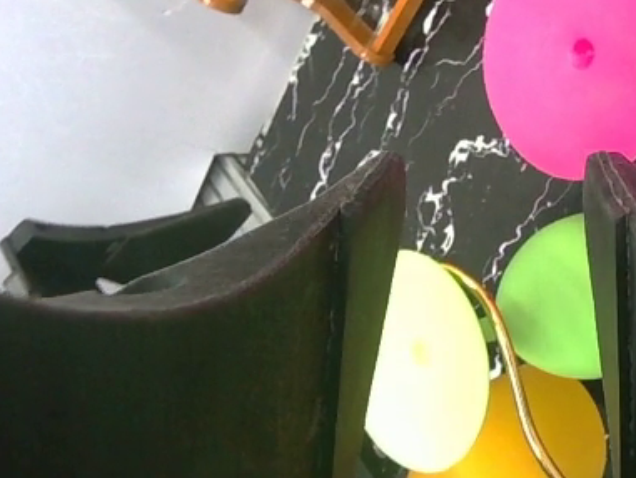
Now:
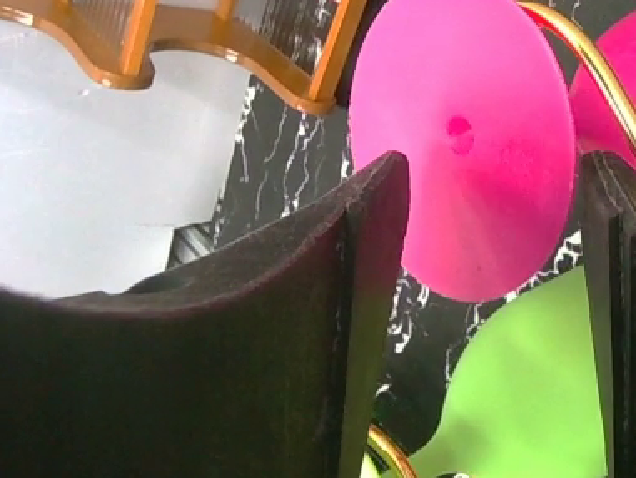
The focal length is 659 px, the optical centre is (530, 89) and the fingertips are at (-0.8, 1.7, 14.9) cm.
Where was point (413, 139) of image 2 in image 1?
[539, 55]
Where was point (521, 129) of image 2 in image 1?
out of view
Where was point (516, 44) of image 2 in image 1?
out of view
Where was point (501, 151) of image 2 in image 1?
[618, 67]
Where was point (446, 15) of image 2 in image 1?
out of view
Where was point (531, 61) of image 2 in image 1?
out of view
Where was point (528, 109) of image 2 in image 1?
out of view
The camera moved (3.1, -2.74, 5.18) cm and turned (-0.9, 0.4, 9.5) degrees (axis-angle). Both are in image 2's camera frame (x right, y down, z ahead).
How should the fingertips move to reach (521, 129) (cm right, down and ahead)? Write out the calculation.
Match in image 1: out of view, so can't triangulate
Estimated depth: about 13.9 cm
Right of the camera = (x - centre x) * depth / focal length = (521 - 530) * 13.9 / 659 = -0.2 cm
Down from the camera = (y - centre y) * depth / focal length = (129 - 89) * 13.9 / 659 = 0.8 cm
Offset = (right, down, depth) - fingertips = (-0.2, 0.8, 13.9) - (-0.8, 1.7, 14.9) = (0.6, -0.9, -1.0) cm
Between the fingers? maybe
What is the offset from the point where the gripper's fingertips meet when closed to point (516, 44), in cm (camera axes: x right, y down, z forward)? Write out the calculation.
Match in image 1: out of view, so can't triangulate
Estimated depth: about 13.8 cm
Right of the camera = (x - centre x) * depth / focal length = (516 - 530) * 13.8 / 659 = -0.3 cm
Down from the camera = (y - centre y) * depth / focal length = (44 - 89) * 13.8 / 659 = -0.9 cm
Offset = (right, down, depth) - fingertips = (-0.3, -0.9, 13.8) - (-0.8, 1.7, 14.9) = (0.5, -2.6, -1.1) cm
Between the fingers? no
